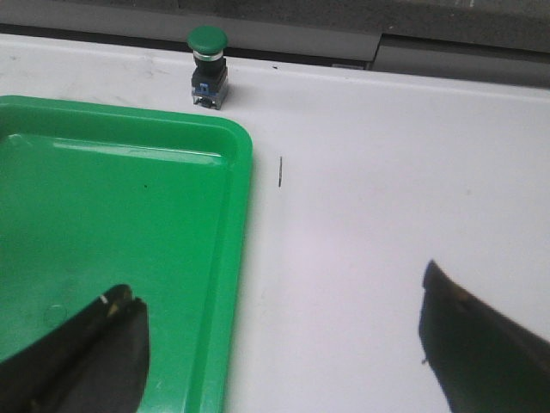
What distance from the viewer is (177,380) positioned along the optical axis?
0.296m

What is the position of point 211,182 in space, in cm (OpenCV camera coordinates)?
(-5.7, -1.3, 39.7)

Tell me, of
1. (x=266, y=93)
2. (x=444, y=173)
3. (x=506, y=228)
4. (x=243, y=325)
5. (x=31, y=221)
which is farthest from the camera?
(x=266, y=93)

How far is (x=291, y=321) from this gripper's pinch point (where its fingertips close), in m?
0.223

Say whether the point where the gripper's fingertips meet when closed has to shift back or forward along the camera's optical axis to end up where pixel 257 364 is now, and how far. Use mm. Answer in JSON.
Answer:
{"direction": "forward", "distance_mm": 192}

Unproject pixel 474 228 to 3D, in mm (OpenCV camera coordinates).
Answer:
(189, 30, 397)

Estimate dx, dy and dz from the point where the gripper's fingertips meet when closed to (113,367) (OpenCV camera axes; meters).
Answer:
(-0.039, 0.007, -0.020)

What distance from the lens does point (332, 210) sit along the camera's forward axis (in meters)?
0.395

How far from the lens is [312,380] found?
1.005 ft

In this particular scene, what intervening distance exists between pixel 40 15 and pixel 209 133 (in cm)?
26.1

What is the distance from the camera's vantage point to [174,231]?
14.34 inches

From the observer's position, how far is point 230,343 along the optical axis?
0.954 feet

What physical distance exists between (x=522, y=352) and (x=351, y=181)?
1.135 ft

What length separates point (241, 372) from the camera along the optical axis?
1.001 feet

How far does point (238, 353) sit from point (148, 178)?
0.589 feet

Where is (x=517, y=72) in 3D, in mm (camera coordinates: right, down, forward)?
(298, -150, 517)

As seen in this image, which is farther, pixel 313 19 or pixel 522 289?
pixel 313 19

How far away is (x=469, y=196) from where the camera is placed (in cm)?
41.9

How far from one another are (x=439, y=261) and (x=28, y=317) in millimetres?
332

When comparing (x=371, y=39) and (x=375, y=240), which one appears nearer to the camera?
(x=375, y=240)

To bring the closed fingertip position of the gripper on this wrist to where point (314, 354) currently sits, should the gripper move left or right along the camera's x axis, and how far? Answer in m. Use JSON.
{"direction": "right", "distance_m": 0.029}

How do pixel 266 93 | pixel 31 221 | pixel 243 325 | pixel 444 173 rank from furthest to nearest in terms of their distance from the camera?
pixel 266 93 > pixel 444 173 > pixel 31 221 > pixel 243 325

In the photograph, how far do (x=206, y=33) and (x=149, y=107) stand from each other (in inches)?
3.95

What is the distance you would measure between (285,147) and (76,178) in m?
0.201

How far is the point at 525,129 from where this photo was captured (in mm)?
483

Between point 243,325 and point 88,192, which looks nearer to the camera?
point 243,325

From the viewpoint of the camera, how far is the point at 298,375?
1.008 feet
